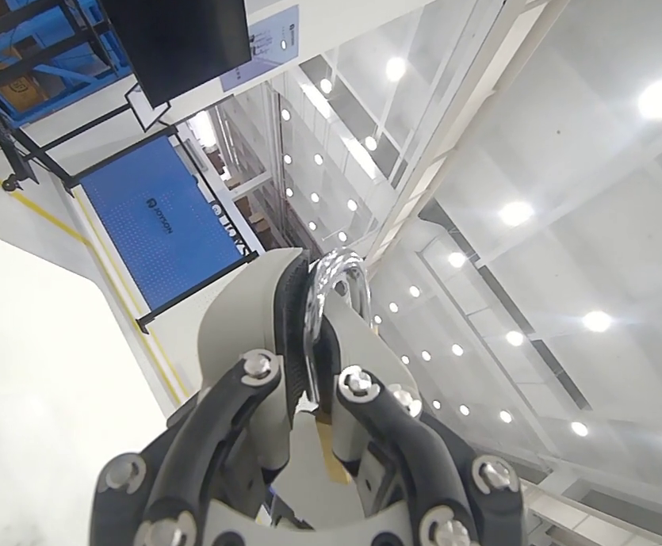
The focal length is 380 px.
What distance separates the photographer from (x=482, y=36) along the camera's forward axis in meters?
5.85

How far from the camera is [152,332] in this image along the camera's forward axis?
3.27m

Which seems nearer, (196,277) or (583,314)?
(196,277)

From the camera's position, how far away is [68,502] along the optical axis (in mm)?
308

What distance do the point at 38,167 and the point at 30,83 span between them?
0.70m

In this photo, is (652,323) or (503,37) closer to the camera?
(503,37)

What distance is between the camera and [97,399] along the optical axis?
457mm

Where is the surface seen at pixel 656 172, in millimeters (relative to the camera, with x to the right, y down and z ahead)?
(4659, -1441, 5411)

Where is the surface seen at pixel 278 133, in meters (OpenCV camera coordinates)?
(-1.198, -3.188, 8.739)

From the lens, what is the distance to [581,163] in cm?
621.7

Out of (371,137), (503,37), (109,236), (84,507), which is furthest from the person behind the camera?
(371,137)

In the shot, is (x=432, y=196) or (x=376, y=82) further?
(x=432, y=196)

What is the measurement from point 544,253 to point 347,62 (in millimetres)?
5391

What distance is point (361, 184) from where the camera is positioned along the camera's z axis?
8.62 meters

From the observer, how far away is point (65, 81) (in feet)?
8.65

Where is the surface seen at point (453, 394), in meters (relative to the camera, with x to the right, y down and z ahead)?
(2.867, 2.827, 8.806)

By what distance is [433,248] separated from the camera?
9.19 meters

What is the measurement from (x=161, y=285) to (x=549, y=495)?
873.9 centimetres

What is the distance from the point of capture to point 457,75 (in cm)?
645.7

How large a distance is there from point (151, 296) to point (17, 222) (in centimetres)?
134.1

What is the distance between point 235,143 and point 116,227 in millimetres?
5865

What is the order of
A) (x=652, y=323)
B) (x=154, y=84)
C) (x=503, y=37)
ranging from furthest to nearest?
(x=652, y=323), (x=503, y=37), (x=154, y=84)

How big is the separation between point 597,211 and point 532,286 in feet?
6.81
